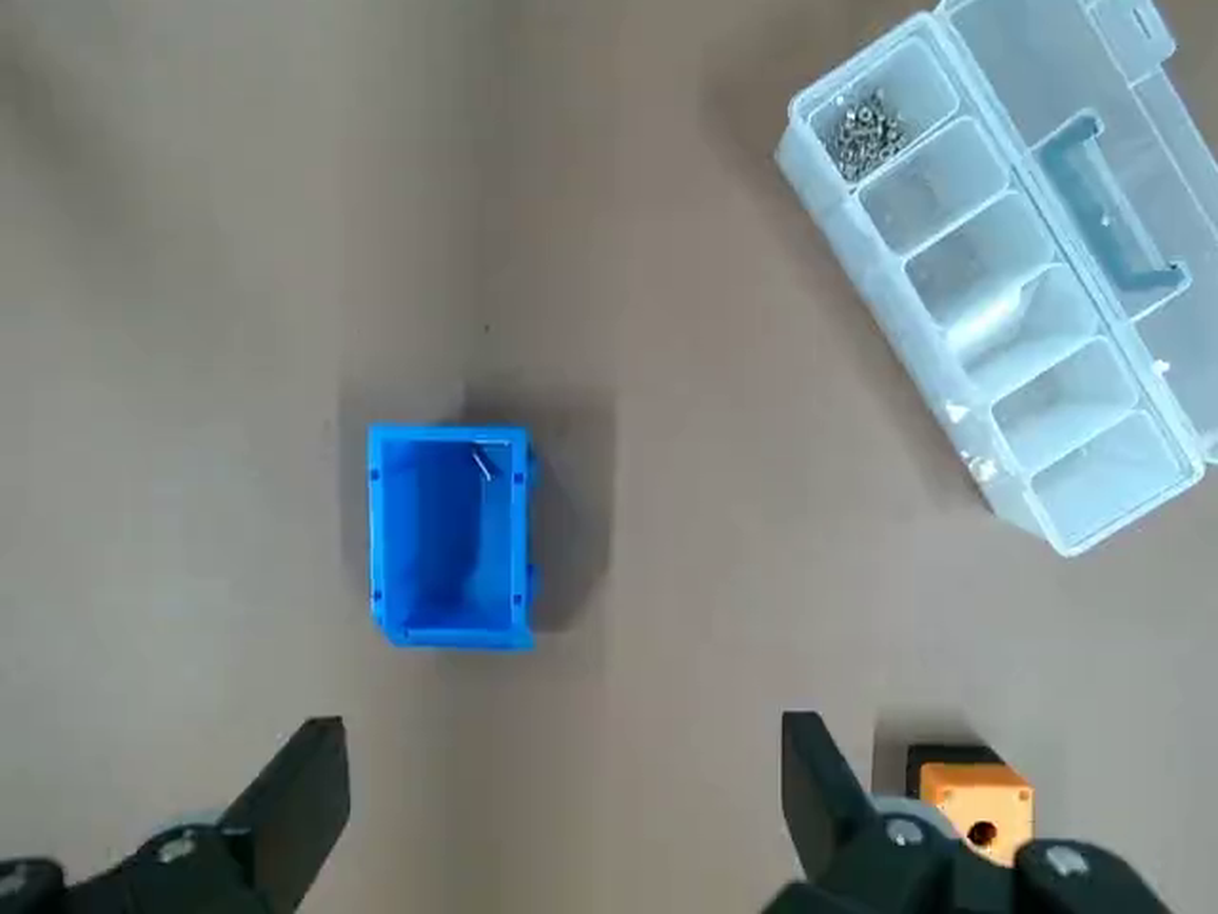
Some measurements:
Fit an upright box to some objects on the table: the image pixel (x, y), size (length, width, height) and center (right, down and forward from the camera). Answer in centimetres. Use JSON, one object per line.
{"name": "blue plastic bin", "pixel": [450, 566], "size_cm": [16.9, 11.5, 7.7], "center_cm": [-11.2, 6.2, 56.4]}

